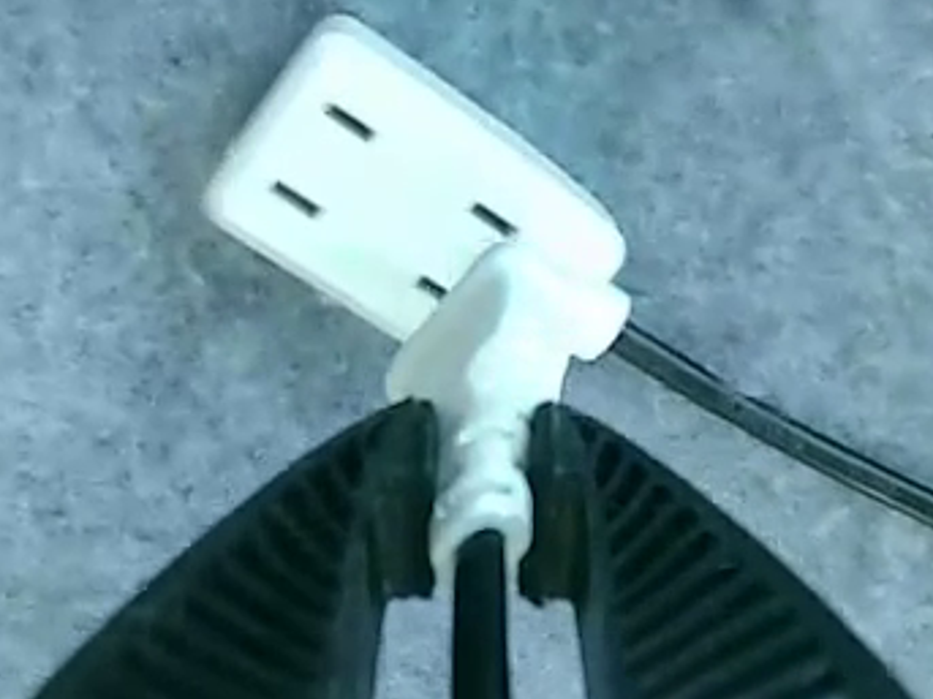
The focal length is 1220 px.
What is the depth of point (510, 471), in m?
0.119
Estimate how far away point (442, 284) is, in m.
0.164
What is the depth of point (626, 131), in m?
0.174
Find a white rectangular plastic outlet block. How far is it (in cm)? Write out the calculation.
Location: (365, 178)
Opposite edges: (353, 310), (488, 116)
Apparent size = √((488 − 353)² + (310 − 116)²) = 236 px
Actual size ≈ 3.2 cm
Depth = focal length × actual size / apparent size = 1220 × 3.2 / 236 = 16.5 cm
